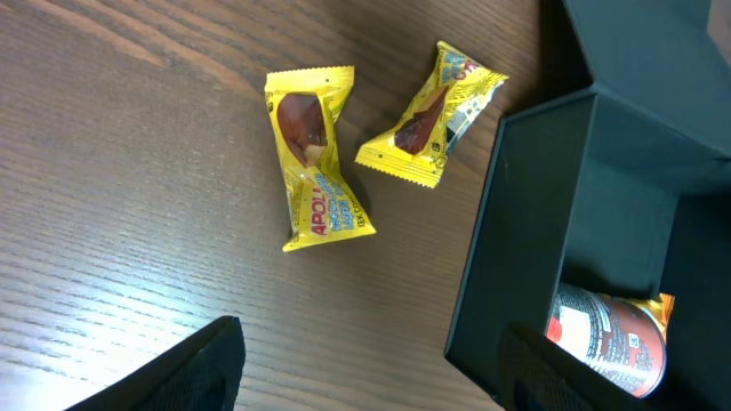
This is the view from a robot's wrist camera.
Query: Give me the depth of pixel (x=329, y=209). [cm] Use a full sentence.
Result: The camera is separated from pixel (x=329, y=209) by 20.9 centimeters.
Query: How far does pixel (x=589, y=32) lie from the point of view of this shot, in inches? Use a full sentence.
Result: Pixel (x=589, y=32) is at a depth of 8.8 inches.
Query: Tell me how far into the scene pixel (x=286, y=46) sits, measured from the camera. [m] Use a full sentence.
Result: In this image, the depth of pixel (x=286, y=46) is roughly 0.233 meters.
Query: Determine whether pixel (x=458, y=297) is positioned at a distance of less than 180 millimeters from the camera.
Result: no
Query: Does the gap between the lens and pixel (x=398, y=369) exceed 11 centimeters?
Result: yes
